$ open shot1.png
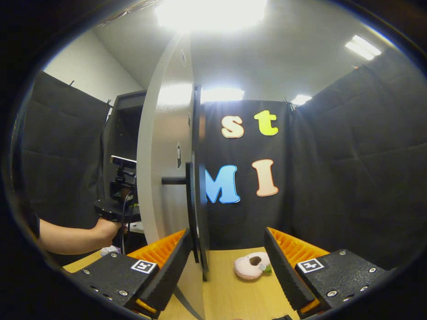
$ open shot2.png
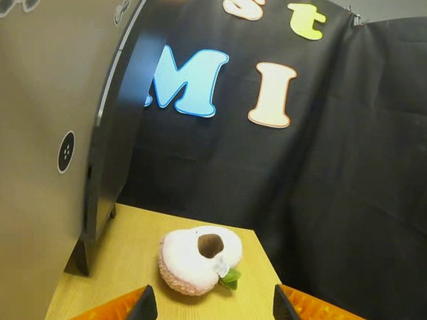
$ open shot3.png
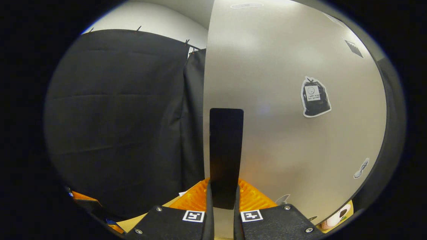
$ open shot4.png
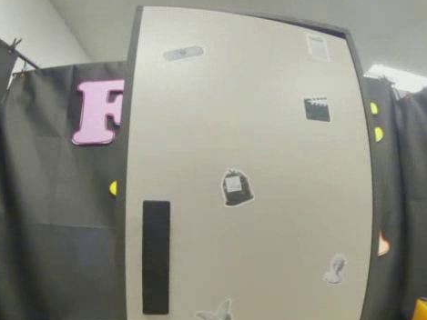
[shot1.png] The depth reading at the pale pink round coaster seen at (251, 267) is 16.6 inches.
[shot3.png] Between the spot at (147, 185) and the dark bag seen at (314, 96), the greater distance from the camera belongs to the spot at (147, 185).
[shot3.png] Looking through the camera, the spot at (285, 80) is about 4.5 inches away.
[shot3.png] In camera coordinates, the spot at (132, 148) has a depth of 24.9 inches.
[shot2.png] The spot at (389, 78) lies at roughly 28.5 inches from the camera.
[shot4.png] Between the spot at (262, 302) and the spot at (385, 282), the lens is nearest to the spot at (262, 302).
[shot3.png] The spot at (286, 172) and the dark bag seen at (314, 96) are 4.4 inches apart.
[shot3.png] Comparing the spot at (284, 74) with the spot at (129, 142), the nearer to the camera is the spot at (284, 74).
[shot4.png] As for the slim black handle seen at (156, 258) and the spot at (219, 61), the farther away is the spot at (219, 61).
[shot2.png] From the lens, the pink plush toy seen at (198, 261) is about 13.9 inches away.
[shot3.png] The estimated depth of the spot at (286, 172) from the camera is 4.7 inches.
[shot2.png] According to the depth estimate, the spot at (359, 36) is 36.0 inches from the camera.
